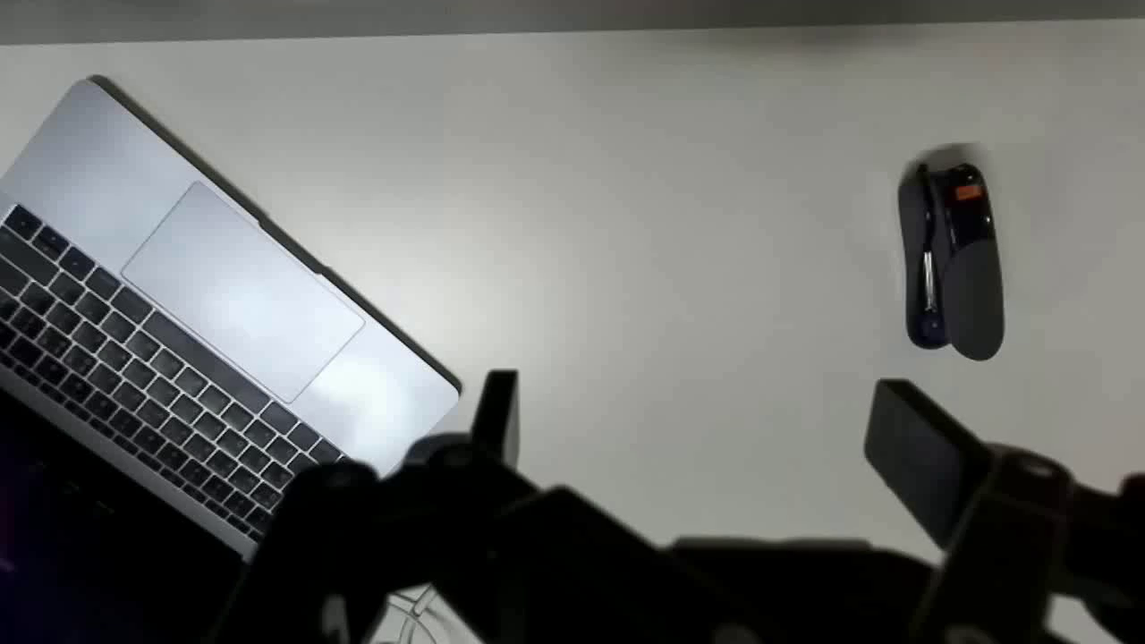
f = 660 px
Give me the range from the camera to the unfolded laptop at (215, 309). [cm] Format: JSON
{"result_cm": 43.5}

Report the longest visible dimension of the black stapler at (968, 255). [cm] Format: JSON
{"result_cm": 13.7}

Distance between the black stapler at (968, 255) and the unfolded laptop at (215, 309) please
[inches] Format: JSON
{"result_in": 19.1}

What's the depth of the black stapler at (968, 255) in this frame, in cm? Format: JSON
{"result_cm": 41.1}

